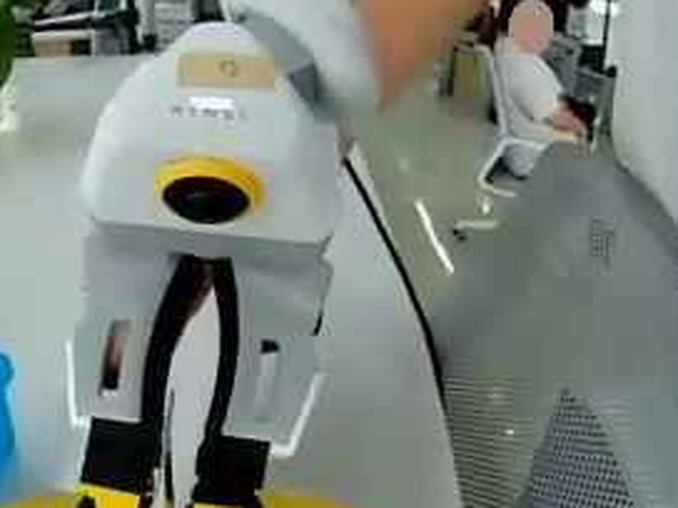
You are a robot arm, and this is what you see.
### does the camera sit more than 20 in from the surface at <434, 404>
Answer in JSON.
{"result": false}

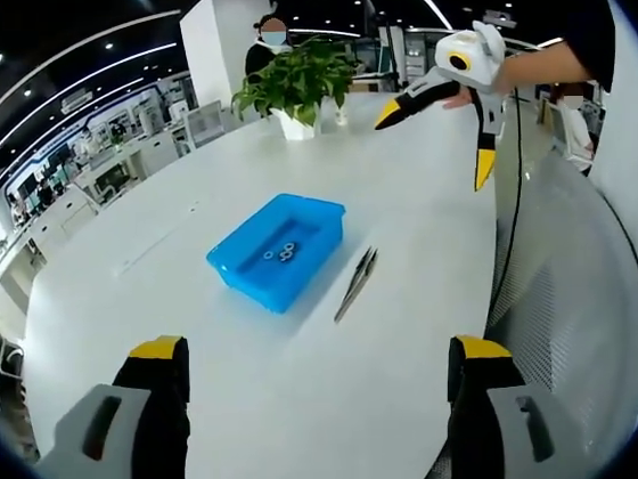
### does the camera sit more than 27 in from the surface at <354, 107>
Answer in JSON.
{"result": true}

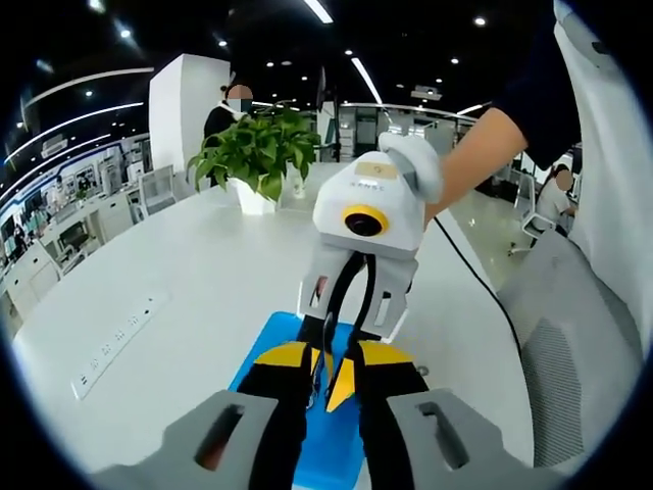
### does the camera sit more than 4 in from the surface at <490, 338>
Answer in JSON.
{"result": true}

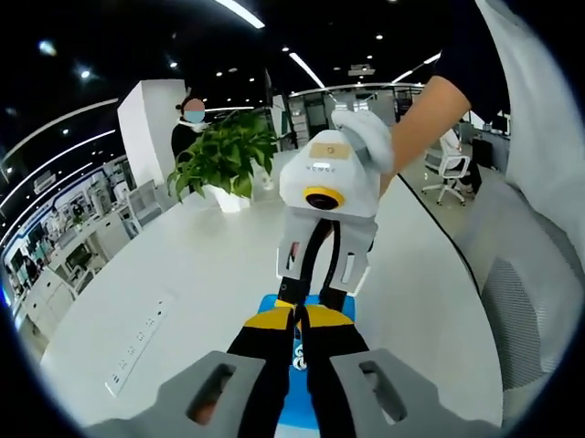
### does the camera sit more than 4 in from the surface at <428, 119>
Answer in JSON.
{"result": true}

